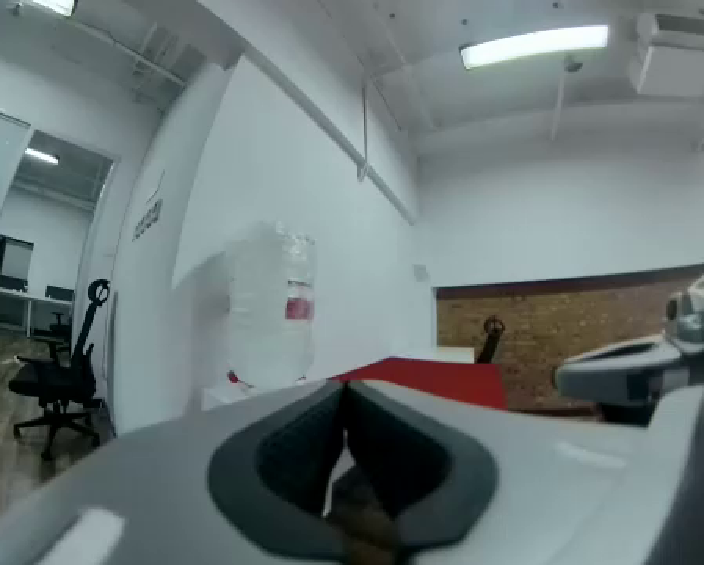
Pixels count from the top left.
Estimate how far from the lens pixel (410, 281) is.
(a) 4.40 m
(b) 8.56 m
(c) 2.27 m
(c) 2.27 m

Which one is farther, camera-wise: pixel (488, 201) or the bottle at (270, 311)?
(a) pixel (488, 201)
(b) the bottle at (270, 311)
(a) pixel (488, 201)

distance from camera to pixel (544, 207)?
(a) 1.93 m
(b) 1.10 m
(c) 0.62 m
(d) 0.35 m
(a) 1.93 m

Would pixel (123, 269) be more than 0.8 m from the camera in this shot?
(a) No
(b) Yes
(b) Yes

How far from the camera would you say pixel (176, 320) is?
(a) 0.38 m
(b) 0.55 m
(b) 0.55 m

